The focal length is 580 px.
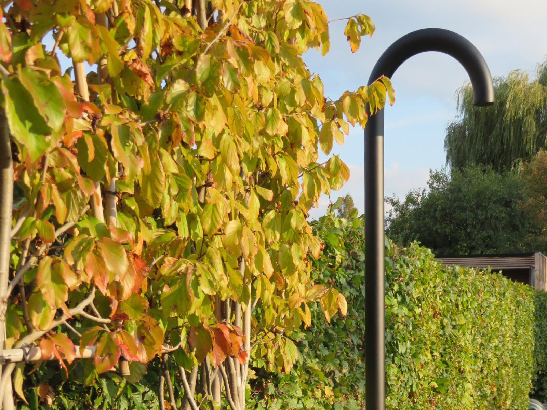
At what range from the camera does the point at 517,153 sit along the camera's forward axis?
29781mm

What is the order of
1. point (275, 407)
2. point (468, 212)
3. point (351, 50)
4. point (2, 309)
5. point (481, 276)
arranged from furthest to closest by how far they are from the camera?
1. point (468, 212)
2. point (481, 276)
3. point (275, 407)
4. point (351, 50)
5. point (2, 309)

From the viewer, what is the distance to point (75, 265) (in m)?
1.71

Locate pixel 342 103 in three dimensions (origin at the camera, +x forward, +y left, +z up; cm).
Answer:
(285, -34, 50)

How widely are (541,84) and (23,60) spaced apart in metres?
31.6

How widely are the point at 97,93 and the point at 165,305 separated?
853mm

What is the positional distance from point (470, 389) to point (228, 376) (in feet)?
15.3

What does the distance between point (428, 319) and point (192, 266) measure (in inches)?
151

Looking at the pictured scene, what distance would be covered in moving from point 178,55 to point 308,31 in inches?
30.8

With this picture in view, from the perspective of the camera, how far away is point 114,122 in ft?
5.84

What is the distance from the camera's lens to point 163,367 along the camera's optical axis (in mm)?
2562

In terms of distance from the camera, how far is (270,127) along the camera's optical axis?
2512 mm

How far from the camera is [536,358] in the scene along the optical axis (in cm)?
1369

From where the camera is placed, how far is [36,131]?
4.46 feet

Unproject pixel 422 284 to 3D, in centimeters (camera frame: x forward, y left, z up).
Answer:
(521, -135, -72)

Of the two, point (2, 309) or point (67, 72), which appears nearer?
point (2, 309)

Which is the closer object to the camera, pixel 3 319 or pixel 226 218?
pixel 3 319

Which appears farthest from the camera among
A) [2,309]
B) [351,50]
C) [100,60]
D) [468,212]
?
[468,212]

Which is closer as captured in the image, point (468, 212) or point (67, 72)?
point (67, 72)

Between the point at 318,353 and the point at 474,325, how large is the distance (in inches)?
143

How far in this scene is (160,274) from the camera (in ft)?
7.25

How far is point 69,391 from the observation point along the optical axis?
2.46 m

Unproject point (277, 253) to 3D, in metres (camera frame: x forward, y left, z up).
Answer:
(2.69, -0.02, -0.23)
